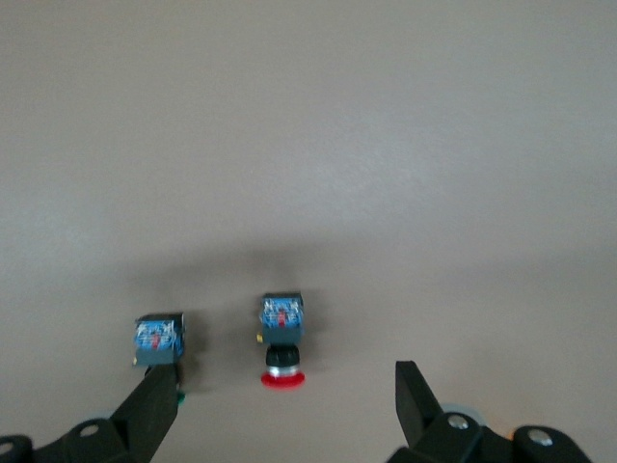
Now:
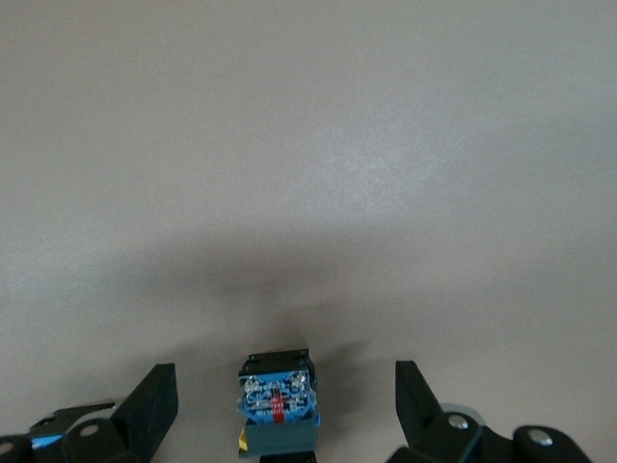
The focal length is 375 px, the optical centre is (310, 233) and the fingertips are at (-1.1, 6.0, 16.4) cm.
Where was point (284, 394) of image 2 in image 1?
[285, 311]
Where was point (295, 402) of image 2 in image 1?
[291, 316]
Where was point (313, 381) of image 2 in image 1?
[302, 308]
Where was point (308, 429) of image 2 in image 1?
[297, 333]
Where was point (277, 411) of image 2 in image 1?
[281, 320]
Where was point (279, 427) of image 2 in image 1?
[280, 330]
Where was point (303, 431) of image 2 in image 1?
[294, 333]
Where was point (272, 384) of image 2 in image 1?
[279, 305]
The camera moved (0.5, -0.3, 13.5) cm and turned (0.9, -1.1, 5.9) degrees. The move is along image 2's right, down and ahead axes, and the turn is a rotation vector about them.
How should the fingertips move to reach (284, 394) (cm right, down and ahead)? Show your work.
Match in image 1: (285, 311)
Lens distortion: small
Without the rotation = (285, 311) rotated by (-0.9, 1.1, -5.9) degrees = (301, 319)
Shift in y = 319 - 394 = -75 px
Pixels from centre = 319 - 233 = 86 px
Depth = (focal length * move down - pixels from centre * move ahead) / shift = (375 * (-0.3) - 86 * 13.5) / (-75) = (-112.5 - 1161) / (-75) = -1273.5 / (-75) = 17.0 cm
Right of the camera = (x - centre x) * depth / focal length = (284 - 310) * 17.0 / 375 = -1.2 cm
Down from the camera = (y - centre y) * depth / focal length = (394 - 233) * 17.0 / 375 = 7.3 cm
From the fingertips = (right, down, depth) - fingertips = (-1.2, 7.3, 17.0) - (-1.1, 6.0, 16.4) = (-0.1, 1.3, 0.6) cm
Between the fingers? maybe
